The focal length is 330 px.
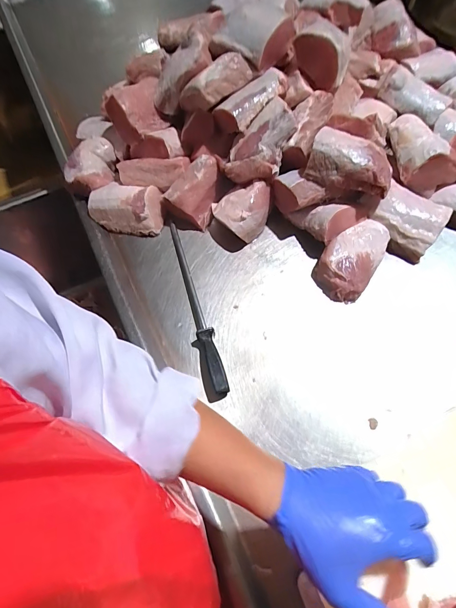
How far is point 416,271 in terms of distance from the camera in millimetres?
694

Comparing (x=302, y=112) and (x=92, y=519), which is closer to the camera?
(x=92, y=519)

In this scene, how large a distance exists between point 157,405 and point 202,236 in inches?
19.99

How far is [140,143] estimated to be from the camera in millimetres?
785

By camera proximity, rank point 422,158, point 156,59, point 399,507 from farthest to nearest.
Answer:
1. point 156,59
2. point 422,158
3. point 399,507

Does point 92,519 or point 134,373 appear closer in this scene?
point 92,519

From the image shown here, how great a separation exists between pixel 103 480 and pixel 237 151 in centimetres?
68.5

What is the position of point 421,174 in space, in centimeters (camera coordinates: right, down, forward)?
(40.7, -27.2, 69.7)

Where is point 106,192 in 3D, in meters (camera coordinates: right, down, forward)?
(-0.269, -0.248, 0.737)

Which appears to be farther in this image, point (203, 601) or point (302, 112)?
point (302, 112)

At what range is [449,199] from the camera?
0.720 meters

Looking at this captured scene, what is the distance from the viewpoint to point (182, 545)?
0.286 meters

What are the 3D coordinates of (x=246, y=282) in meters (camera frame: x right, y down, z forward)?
(0.040, -0.045, 0.702)

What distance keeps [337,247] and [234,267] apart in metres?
0.216

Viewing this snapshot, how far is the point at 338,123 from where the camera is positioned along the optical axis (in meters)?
0.766

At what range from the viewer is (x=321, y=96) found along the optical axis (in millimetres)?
748

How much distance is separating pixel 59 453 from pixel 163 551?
0.429 ft

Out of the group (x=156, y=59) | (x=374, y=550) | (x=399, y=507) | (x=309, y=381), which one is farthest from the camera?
(x=156, y=59)

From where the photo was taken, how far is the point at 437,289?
679mm

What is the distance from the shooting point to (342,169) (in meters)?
0.650

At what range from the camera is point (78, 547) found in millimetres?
194

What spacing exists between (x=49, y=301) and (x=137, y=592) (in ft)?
0.740

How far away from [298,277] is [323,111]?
379 millimetres
